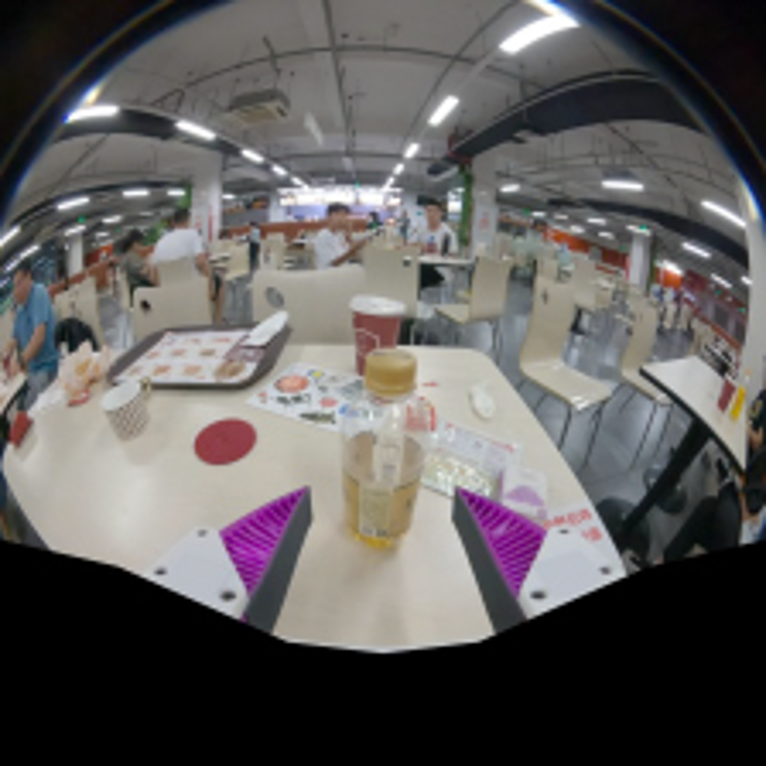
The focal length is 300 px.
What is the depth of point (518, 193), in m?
5.950
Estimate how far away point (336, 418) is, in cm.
41.2
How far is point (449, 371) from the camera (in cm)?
56.3
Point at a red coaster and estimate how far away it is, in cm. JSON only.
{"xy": [223, 442], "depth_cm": 34.5}
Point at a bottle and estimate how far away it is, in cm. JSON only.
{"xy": [388, 432], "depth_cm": 16.7}
